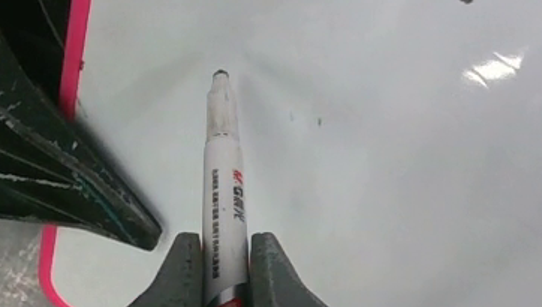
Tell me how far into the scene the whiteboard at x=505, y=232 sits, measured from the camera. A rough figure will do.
Roughly 22 cm.

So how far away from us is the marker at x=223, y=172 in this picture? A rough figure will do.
Roughly 15 cm.

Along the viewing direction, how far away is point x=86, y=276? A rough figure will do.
Roughly 27 cm.

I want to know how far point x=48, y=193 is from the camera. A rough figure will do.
Roughly 23 cm.

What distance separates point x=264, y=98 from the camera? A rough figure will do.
Roughly 20 cm.

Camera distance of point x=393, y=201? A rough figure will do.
Roughly 22 cm.

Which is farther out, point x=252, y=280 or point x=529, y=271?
Point x=529, y=271.

